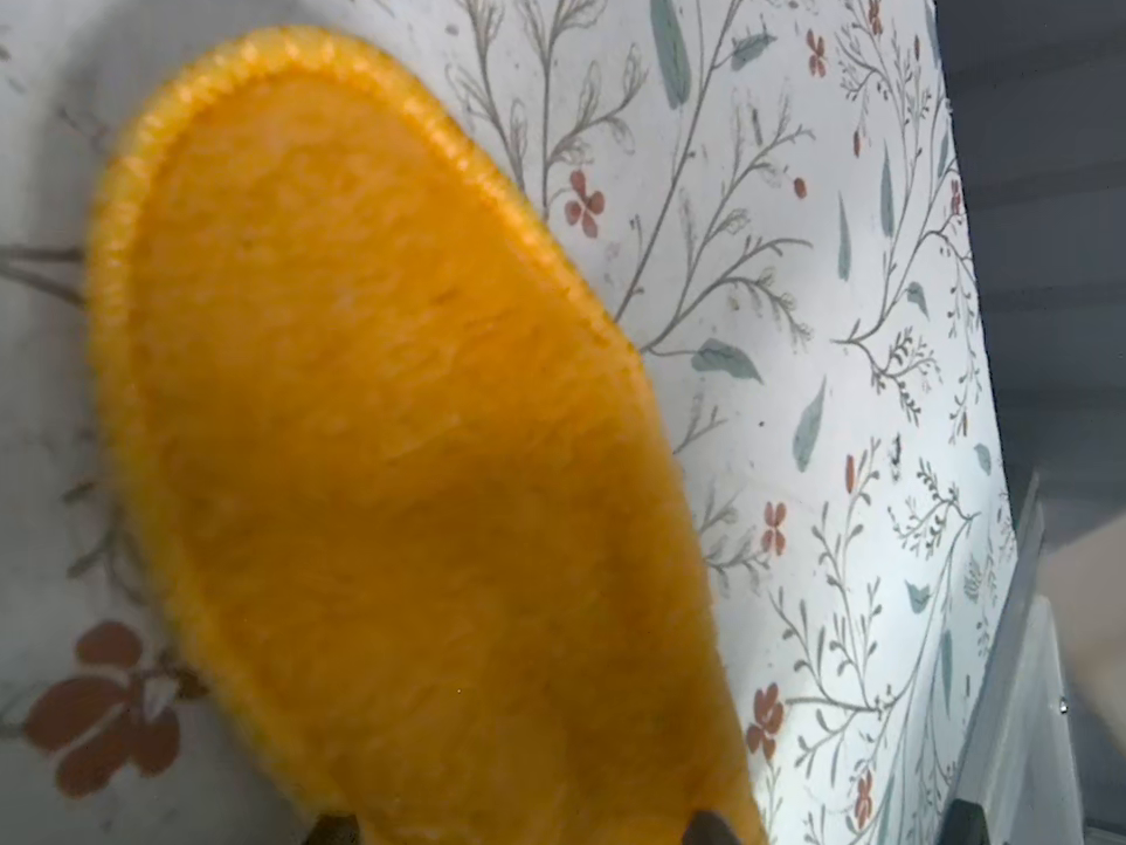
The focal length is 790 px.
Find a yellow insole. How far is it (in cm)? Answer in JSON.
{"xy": [393, 462], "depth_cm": 11.0}
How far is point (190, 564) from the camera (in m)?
0.094
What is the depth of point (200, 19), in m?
0.097
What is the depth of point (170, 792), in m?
0.092
